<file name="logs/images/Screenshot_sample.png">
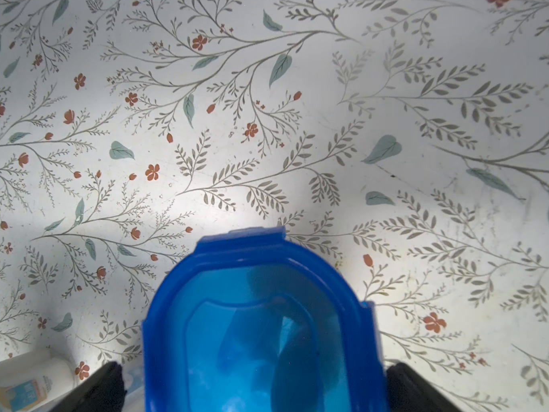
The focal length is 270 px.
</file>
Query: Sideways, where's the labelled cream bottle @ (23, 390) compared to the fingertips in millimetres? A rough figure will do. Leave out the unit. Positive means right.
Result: -200
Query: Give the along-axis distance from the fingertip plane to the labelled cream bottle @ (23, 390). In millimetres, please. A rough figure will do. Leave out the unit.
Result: 81
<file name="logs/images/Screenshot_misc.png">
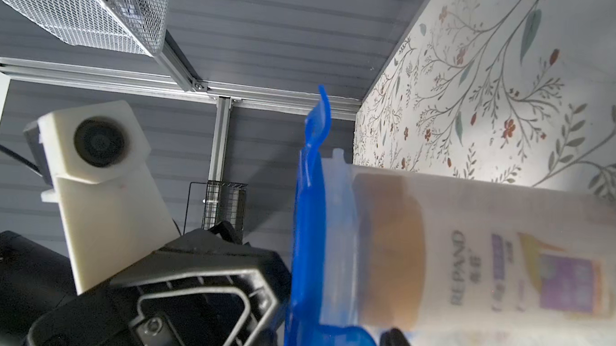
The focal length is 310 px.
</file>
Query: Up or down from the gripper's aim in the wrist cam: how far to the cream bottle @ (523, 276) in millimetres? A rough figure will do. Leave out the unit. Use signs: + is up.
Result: +11
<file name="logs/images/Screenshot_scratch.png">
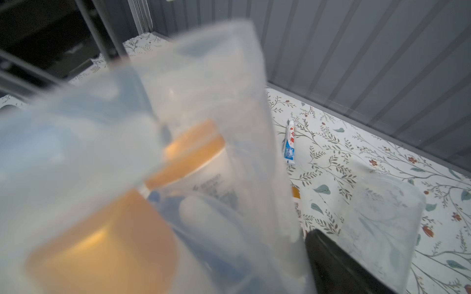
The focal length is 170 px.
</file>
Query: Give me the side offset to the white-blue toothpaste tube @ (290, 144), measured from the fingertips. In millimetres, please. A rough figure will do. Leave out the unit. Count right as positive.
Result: +133
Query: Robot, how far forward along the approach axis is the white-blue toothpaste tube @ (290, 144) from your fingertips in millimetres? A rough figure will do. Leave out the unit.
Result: 260
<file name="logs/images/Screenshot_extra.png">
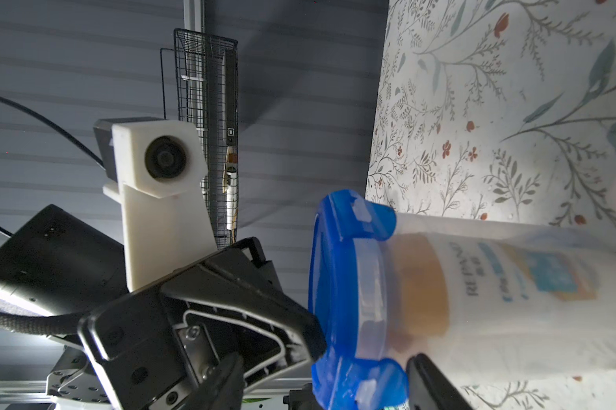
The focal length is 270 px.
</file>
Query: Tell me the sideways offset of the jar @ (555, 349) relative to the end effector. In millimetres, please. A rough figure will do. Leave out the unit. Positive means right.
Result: +97
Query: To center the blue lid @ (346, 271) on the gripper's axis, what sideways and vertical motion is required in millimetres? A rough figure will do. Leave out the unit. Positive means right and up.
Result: +6, +28
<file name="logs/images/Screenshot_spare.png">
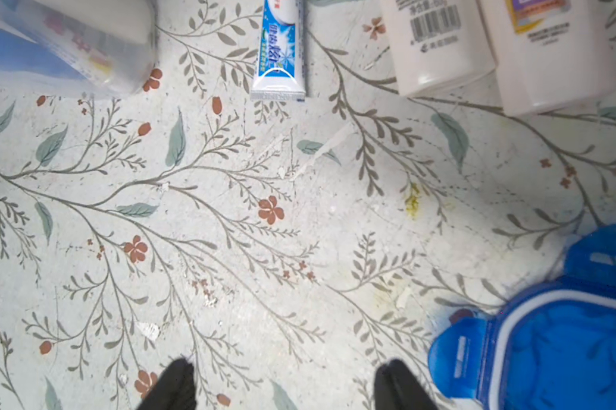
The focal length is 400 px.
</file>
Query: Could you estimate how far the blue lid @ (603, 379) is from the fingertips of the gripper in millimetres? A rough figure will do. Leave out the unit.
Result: 153
